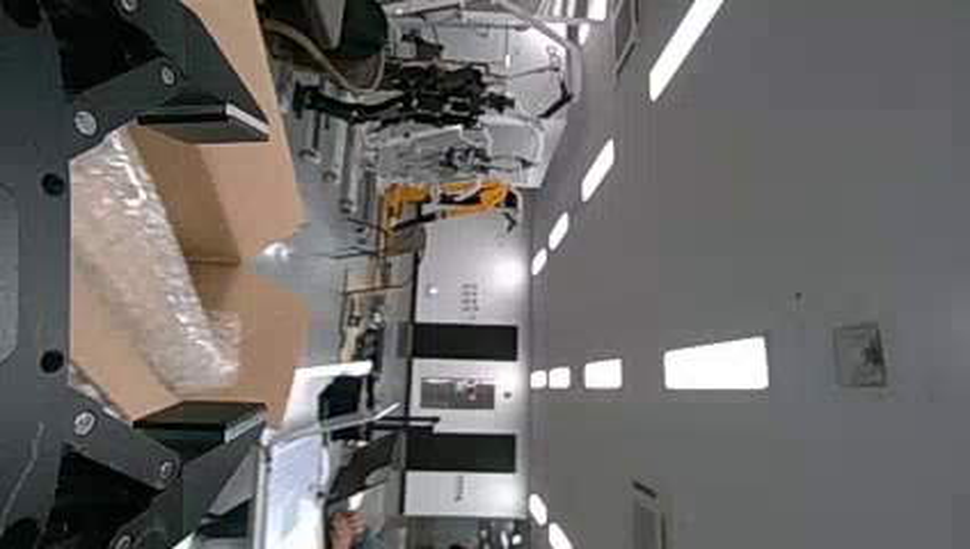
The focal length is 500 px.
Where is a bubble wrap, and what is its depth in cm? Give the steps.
Position in the image: (129, 259)
Edges: (104, 299), (181, 254)
Size in pixels = sqrt((181 - 104)^2 + (299 - 254)^2) = 89 px
True size ≈ 4.4 cm
Depth = focal length * true size / size in pixels = 500 * 4.4 / 89 = 24.7 cm
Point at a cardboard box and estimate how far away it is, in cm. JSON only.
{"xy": [227, 184], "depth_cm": 37.5}
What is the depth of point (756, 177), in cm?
284.1
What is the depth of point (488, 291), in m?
9.238
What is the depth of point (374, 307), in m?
5.590
